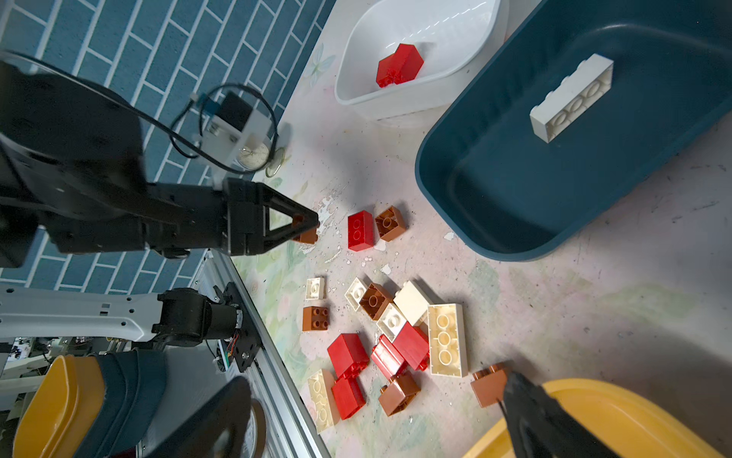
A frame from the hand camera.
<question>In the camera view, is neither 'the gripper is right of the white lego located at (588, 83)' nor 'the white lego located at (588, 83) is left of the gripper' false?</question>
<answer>no</answer>
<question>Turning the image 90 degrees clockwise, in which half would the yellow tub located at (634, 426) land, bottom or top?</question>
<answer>bottom</answer>
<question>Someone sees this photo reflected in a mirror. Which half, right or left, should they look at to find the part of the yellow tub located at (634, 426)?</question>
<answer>left</answer>
